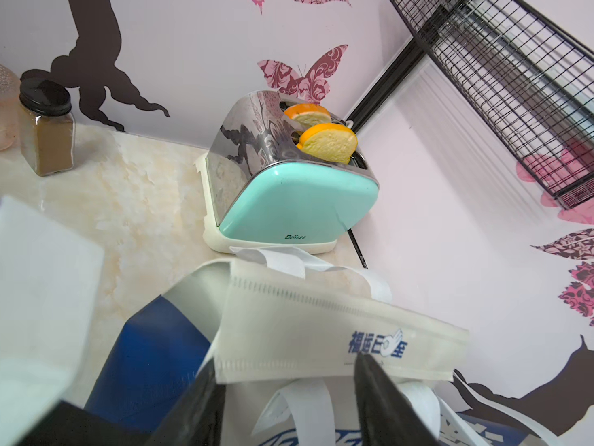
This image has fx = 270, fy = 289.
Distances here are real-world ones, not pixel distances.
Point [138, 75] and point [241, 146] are 0.226 m apart.
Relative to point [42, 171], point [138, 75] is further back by 0.096 m.
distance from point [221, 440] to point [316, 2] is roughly 0.530 m
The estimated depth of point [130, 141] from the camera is 0.439 m.
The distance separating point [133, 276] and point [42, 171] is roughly 0.168 m.
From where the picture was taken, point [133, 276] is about 0.342 m away.
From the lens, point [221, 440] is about 0.094 m away.
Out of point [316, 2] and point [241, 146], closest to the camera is point [241, 146].
